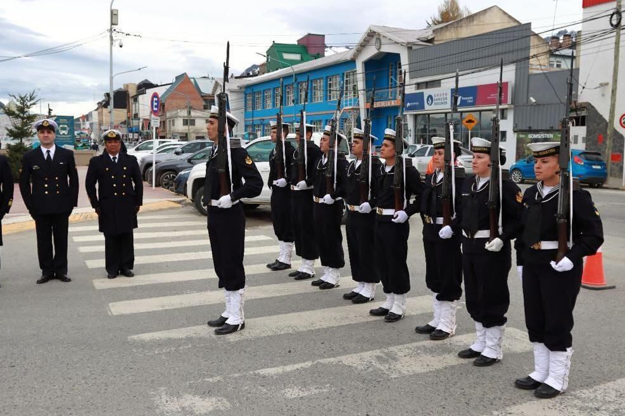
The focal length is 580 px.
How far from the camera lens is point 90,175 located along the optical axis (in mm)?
7925

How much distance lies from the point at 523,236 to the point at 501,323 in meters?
0.87

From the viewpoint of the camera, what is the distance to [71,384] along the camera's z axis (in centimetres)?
433

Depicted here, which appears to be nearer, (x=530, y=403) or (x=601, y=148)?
(x=530, y=403)

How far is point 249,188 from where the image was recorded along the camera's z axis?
560cm

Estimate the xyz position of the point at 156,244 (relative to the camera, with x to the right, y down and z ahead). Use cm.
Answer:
(-280, 65, 1046)

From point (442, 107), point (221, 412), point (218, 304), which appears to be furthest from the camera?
point (442, 107)

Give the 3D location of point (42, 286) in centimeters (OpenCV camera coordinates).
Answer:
(-341, 99, 736)

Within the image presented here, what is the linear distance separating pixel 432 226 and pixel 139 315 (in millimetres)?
3201

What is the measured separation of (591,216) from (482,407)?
1531 mm

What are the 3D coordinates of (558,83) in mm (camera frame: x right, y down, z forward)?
(11892, -5993, 27992)

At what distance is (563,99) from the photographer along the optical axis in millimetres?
28444

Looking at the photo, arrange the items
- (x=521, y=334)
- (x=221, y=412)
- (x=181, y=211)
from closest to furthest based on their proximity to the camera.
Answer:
(x=221, y=412)
(x=521, y=334)
(x=181, y=211)

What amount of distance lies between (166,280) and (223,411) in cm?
409

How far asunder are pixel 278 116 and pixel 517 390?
5604 mm

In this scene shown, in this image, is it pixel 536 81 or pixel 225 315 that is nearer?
pixel 225 315

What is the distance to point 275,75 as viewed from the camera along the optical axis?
51806 millimetres

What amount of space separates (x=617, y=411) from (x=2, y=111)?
939 inches

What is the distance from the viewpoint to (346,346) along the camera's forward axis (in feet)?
17.2

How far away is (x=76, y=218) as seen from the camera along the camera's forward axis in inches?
520

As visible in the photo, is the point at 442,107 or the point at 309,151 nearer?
the point at 309,151

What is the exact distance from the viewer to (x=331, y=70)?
44.9m

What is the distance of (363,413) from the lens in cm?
390
